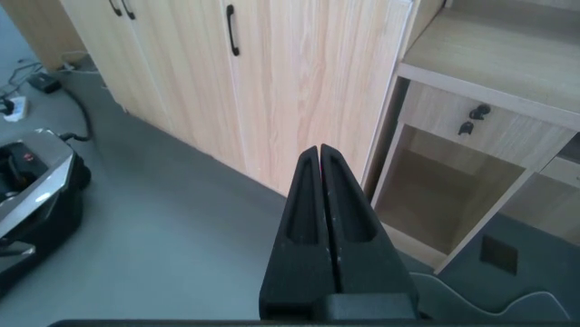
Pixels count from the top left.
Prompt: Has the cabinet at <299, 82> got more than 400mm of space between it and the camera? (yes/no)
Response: yes

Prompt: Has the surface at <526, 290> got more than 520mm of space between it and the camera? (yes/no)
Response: yes

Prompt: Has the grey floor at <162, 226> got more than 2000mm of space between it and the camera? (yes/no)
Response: no

